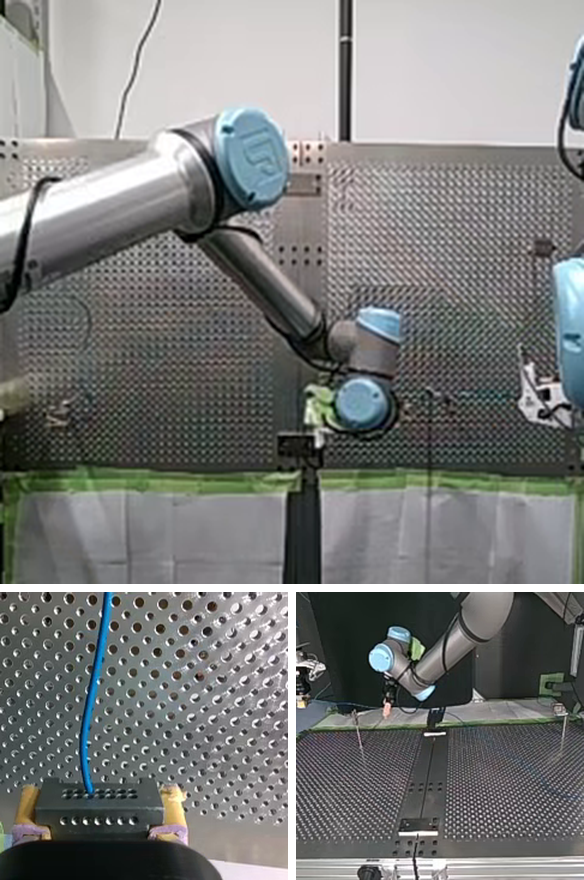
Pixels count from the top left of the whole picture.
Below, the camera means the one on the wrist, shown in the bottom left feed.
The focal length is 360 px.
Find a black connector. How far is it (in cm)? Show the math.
Position in the image: (99, 808)
Edges: (35, 808), (162, 808)
Span in the image = 162 - 35 = 127 px
Real span: about 4.2 cm
Depth = focal length * real span / span in the image = 360 * 4.2 / 127 = 11.9 cm
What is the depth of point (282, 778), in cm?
36.8
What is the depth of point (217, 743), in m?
0.355
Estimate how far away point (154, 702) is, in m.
0.344
